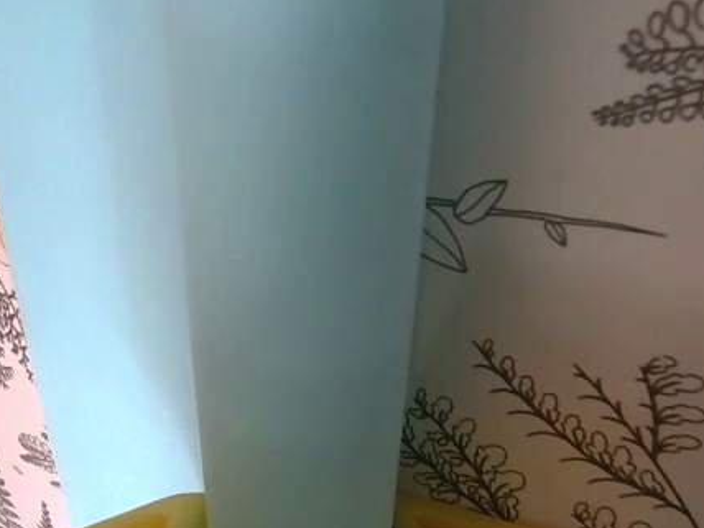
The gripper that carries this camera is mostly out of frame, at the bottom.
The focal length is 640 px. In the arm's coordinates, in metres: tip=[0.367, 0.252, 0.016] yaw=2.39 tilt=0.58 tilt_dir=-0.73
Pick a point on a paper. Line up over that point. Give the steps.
Paper: pixel (282, 176)
Spot straight below the gripper: (294, 519)
Gap right in the picture ≈ 0.005 m
Gap up in the picture ≈ 0.056 m
Picture right, in the arm's axes = (cos(yaw), sin(yaw)) = (cos(2.39), sin(2.39)) = (-0.731, 0.683)
Picture up, in the arm's axes = (-sin(yaw), cos(yaw)) = (-0.683, -0.731)
Move = gap right × picture right + gap up × picture up = 0.005 × (-0.731, 0.683) + 0.056 × (-0.683, -0.731) = (-0.042, -0.038) m
Goal = tip + move = (0.367, 0.252) + (-0.042, -0.038) = (0.325, 0.214) m
Length of the move = √((-0.042)² + (-0.038)²) = 0.057 m
Lined up already (within 0.02 m)? 0.057 ≥ 0.02, so no
